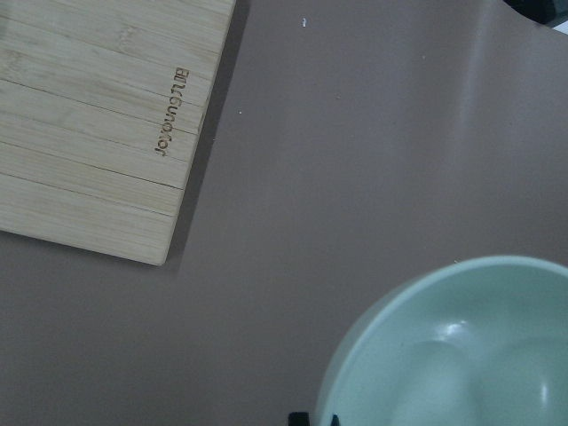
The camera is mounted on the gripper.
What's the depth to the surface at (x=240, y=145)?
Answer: 34.9 centimeters
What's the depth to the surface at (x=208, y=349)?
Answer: 34.9 centimeters
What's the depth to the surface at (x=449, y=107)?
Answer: 37.9 centimeters
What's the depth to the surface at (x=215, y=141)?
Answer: 34.6 centimeters
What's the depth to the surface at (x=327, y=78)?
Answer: 36.0 centimeters
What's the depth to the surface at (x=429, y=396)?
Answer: 19.1 centimeters
